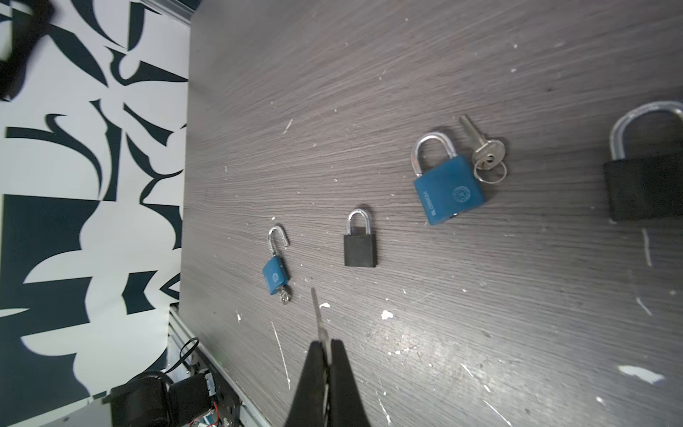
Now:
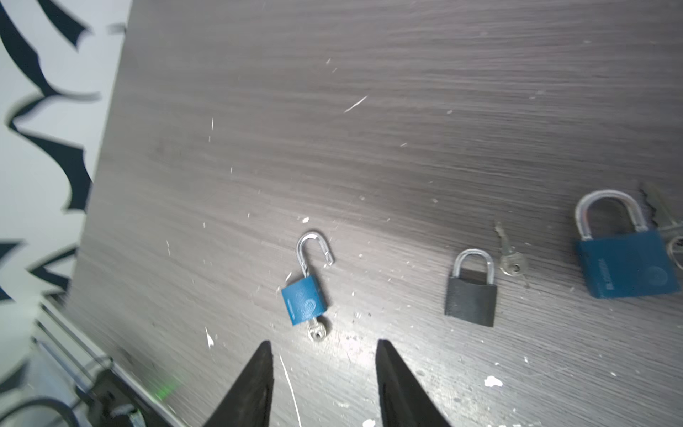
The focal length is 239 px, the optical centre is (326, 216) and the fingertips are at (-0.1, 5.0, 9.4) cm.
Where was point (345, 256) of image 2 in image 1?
[294, 237]
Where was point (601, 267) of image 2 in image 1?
[426, 198]
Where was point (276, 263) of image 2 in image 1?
[263, 254]
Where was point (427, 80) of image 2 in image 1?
[321, 93]
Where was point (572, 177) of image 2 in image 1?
[413, 130]
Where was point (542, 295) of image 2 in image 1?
[407, 235]
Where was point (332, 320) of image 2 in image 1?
[292, 287]
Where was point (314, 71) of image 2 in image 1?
[266, 112]
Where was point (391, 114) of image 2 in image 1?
[306, 125]
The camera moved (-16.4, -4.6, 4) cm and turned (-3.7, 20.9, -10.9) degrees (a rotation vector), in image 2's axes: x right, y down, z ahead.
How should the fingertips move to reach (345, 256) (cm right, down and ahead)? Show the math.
In image 1: (294, 237)
Lens distortion: small
Without the rotation = (294, 237) rotated by (3.7, -20.9, 10.9) degrees = (194, 207)
Disparity in x = 194 − 345 = -151 px
Pixels from centre = 194 − 326 = -132 px
Depth = (focal length × move right − pixels from centre × move ahead) ÷ disparity = (239 × (-16.4) − (-132) × 4) ÷ (-151) = (-3919.6 − (-528)) ÷ (-151) = -3391.6 ÷ (-151) = 22.5 cm
Right of the camera ≈ 1.8 cm
Down from the camera ≈ 3.5 cm
From the fingertips = (right, down, depth) − fingertips = (1.8, 3.5, 22.5) − (-0.1, 5.0, 9.4) = (1.9, -1.5, 13.1) cm
Between the fingers? no
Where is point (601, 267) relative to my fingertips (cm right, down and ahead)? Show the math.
In image 1: (426, 198)
Lens distortion: small
Without the rotation = (426, 198) rotated by (3.7, -20.9, 10.9) degrees = (337, 194)
Disparity in x = 337 − 601 = -264 px
Pixels from centre = 337 − 326 = 11 px
Depth = (focal length × move right − pixels from centre × move ahead) ÷ disparity = (239 × (-16.4) − 11 × 4) ÷ (-264) = (-3919.6 − 44) ÷ (-264) = -3963.6 ÷ (-264) = 15.0 cm
Right of the camera ≈ 17.3 cm
Down from the camera ≈ 3.0 cm
From the fingertips = (right, down, depth) − fingertips = (17.3, 3.0, 15.0) − (-0.1, 5.0, 9.4) = (17.4, -2.0, 5.6) cm
Between the fingers? no
